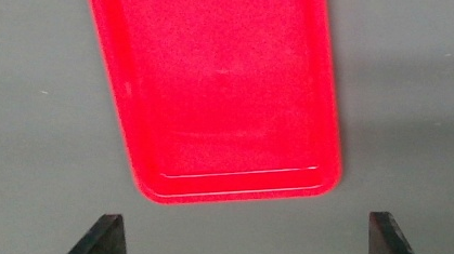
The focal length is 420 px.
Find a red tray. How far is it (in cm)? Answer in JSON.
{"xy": [210, 13], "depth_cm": 49.7}
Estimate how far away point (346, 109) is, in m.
0.516
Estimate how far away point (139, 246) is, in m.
0.608
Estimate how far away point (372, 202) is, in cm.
55.0
